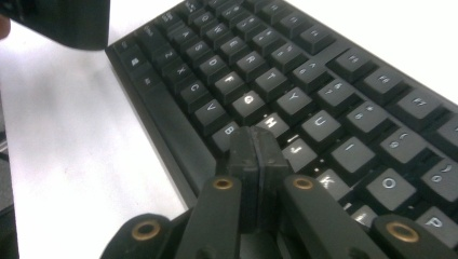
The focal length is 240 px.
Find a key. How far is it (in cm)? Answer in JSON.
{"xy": [300, 155], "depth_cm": 10.7}
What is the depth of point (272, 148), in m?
0.082
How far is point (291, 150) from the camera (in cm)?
10.9
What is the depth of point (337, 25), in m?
0.173
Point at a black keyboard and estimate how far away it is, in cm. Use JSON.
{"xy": [229, 65], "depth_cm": 14.7}
